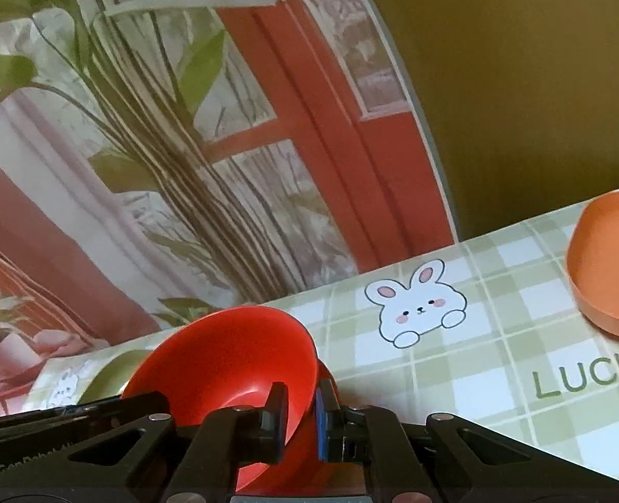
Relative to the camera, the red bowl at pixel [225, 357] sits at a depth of 19.8 centimeters.
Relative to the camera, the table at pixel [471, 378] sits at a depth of 21.5 centimeters.
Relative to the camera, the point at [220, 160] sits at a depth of 33.5 centimeters.
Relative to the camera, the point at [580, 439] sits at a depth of 15.0 centimeters.
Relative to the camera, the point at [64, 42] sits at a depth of 25.2 centimeters.
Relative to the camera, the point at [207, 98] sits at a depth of 29.9 centimeters.
